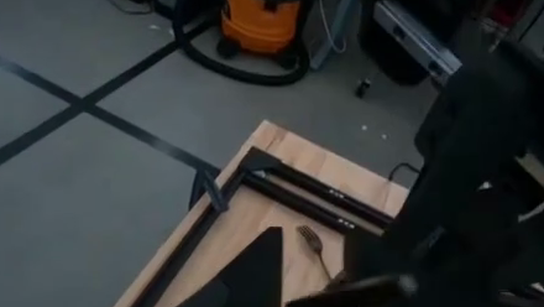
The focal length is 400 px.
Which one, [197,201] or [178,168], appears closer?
[197,201]

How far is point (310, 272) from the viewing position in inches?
23.29

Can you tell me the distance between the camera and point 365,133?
7.975 ft

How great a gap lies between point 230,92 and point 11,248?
136.9cm

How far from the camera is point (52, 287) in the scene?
1293mm

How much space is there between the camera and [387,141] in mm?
2428

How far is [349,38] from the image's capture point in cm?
330.8

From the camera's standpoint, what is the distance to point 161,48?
8.202 ft

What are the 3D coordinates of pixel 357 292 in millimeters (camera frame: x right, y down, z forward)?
(20, 32, 89)

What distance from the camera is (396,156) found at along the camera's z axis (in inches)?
91.82

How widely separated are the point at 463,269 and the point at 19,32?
2.66 m

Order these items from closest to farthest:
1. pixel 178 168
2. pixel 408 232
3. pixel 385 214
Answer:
pixel 408 232
pixel 385 214
pixel 178 168

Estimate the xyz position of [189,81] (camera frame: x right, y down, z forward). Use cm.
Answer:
(-46.7, -40.9, 233.2)

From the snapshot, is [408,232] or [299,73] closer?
[408,232]

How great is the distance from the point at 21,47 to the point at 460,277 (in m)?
2.52

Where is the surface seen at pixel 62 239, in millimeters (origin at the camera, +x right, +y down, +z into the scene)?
(-746, 307, 1422)

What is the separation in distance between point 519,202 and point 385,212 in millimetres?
616

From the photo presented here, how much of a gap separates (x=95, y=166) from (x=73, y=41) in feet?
3.22

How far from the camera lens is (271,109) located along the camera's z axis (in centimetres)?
233.8

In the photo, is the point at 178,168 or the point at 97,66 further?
the point at 97,66

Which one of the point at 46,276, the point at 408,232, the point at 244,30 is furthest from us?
the point at 244,30

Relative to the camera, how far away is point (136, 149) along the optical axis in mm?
1839

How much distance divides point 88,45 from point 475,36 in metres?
2.52
